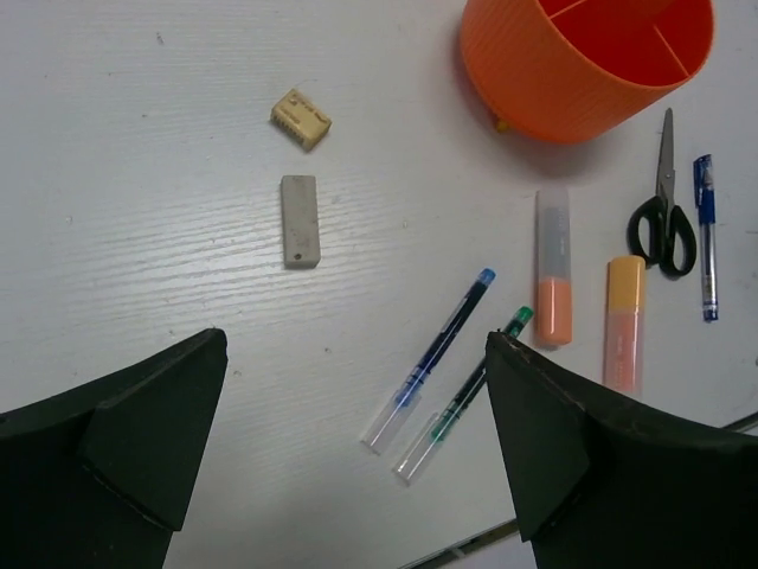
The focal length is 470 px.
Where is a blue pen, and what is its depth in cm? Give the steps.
Pixel: (406, 397)
Edges: (370, 448), (494, 274)
Size in the image = √((494 - 370)² + (448 - 274)²) = 214 px
Actual size ≈ 14.1 cm
Distance = focal length × actual size / size in the image = 470 × 14.1 / 214 = 31.0 cm
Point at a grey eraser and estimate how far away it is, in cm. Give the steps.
Pixel: (299, 189)
Edges: (297, 176), (303, 268)
Size in the image = √((303 - 297)² + (268 - 176)²) = 92 px
Actual size ≈ 5.6 cm
Distance = focal length × actual size / size in the image = 470 × 5.6 / 92 = 28.6 cm
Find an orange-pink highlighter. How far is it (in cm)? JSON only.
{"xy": [624, 317], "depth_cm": 33.5}
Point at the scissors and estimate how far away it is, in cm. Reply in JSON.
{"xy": [667, 219], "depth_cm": 37.7}
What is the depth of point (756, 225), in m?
0.42
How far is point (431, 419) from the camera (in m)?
0.29
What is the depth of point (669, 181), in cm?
39.0
